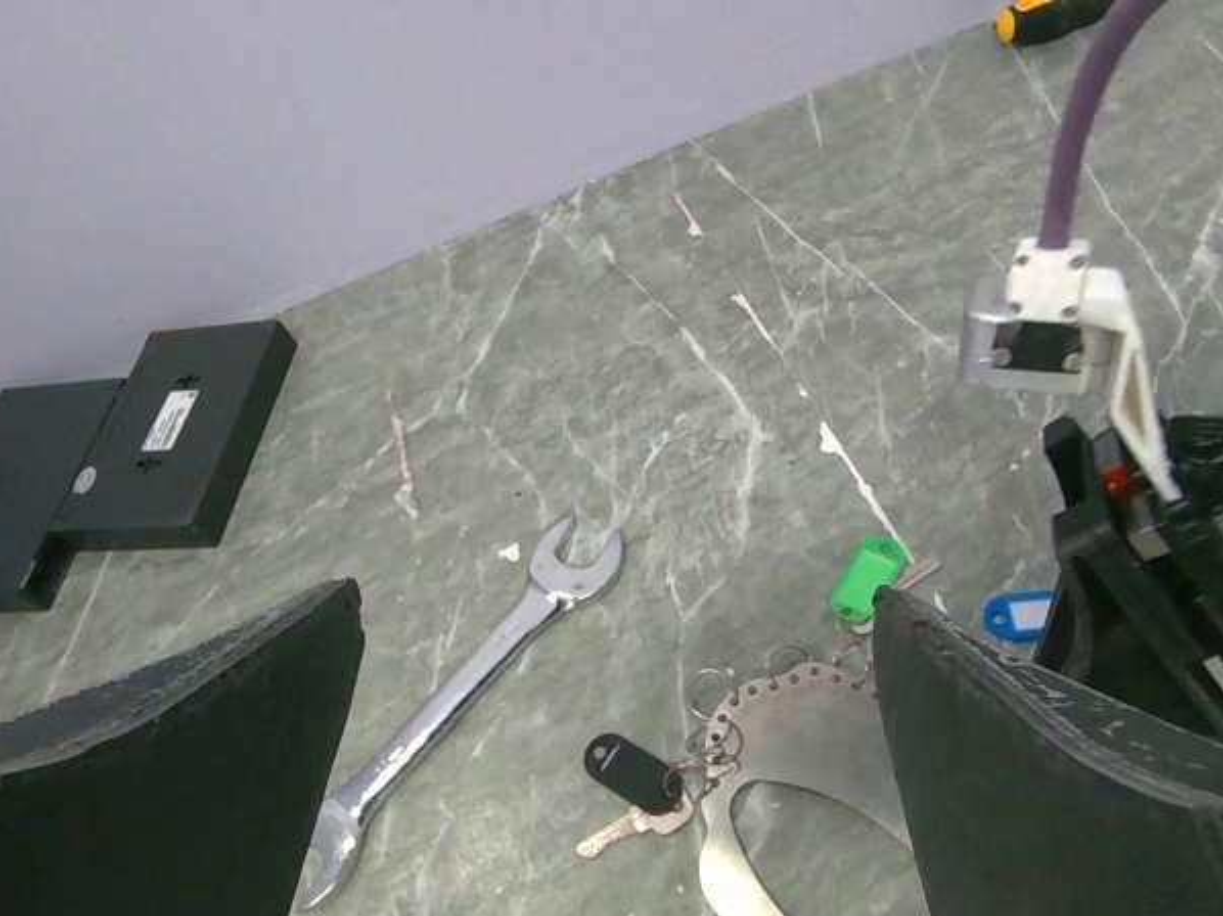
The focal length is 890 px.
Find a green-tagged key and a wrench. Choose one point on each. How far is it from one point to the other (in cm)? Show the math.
Green-tagged key: pixel (878, 563), depth: about 41.9 cm
Wrench: pixel (559, 583), depth: about 44.5 cm
Difference in the image plane: about 15.4 cm
Depth difference = 44.5 - 41.9 = 2.6 cm
Distance = sqrt(difference in the image plane^2 + depth difference^2) = sqrt(15.4^2 + 2.6^2) = 15.6 cm
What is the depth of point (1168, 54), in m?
0.577
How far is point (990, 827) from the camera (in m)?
0.097
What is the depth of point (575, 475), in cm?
48.8
